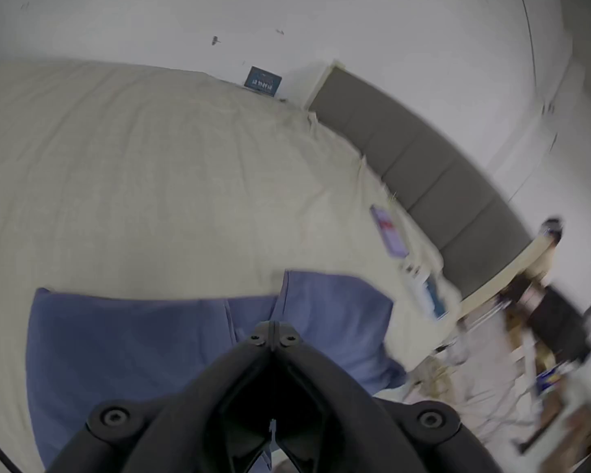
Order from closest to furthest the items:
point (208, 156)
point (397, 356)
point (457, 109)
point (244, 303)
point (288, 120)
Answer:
point (244, 303), point (397, 356), point (208, 156), point (288, 120), point (457, 109)

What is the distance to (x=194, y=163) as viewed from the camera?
37.3cm

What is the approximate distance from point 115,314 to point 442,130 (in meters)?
2.574

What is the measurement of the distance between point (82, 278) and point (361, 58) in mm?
1510

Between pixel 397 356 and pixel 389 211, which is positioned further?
pixel 389 211

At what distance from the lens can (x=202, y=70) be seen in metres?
0.805

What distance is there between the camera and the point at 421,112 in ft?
5.127

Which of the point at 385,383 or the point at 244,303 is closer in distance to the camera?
the point at 244,303

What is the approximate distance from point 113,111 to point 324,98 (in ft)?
3.104

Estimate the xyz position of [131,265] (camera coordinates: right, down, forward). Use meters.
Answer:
(-0.182, 0.035, 0.212)

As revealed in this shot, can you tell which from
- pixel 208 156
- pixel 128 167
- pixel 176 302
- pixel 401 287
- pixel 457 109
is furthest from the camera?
pixel 457 109

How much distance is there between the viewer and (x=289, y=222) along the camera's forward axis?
1.353 ft

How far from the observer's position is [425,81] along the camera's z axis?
1309 millimetres

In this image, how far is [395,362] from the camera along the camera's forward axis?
297 millimetres

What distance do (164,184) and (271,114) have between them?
59.3 cm

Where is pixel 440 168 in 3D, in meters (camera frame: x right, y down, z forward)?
(0.445, -0.199, 0.595)

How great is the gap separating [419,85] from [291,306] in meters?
1.862

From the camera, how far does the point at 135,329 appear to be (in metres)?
0.159

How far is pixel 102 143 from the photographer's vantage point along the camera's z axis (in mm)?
274

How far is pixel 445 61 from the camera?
119.1cm

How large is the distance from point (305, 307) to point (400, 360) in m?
0.236

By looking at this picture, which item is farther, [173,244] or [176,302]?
[173,244]

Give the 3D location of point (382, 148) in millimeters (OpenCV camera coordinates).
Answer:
(322, -314, 759)
